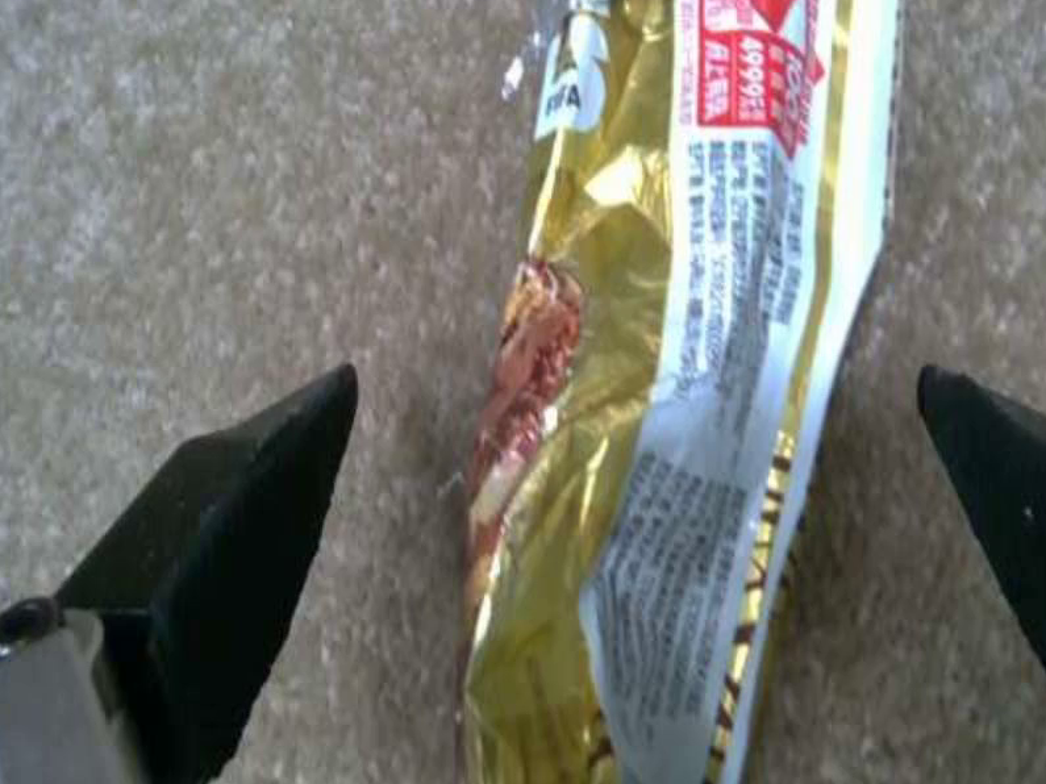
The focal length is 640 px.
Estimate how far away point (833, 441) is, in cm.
13.1
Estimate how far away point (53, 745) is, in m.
0.057
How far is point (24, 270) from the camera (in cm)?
14.5
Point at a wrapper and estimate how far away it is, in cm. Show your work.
Pixel: (684, 337)
Edge pixels: (503, 321), (837, 371)
Size in the image = √((837 − 503)² + (371 − 321)²) = 338 px
Real size ≈ 6.1 cm
Depth = focal length × real size / size in the image = 640 × 6.1 / 338 = 11.6 cm
